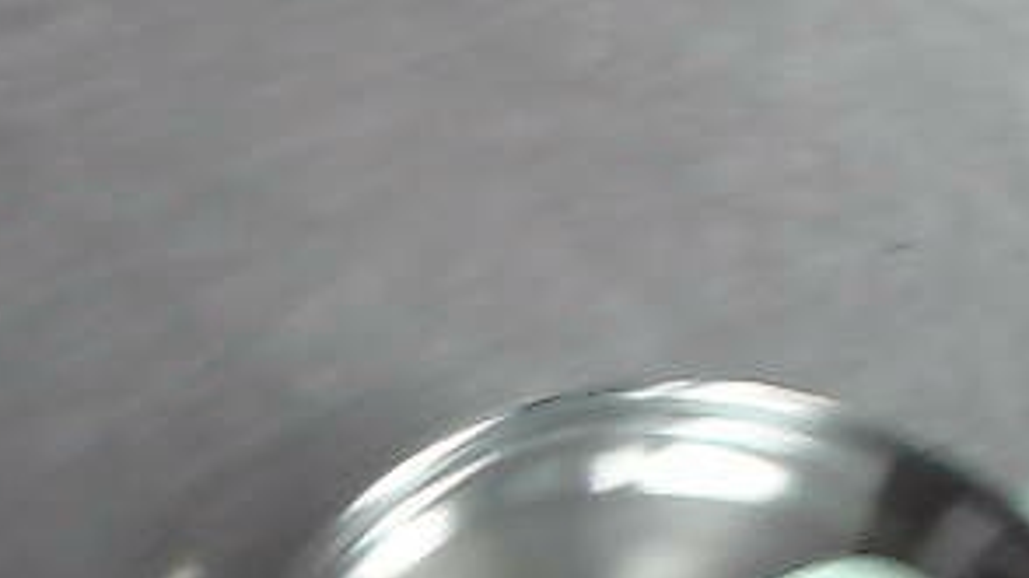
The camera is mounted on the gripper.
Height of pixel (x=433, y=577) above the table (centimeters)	13.2
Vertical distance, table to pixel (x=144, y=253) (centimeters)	0.0
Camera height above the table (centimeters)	36.1
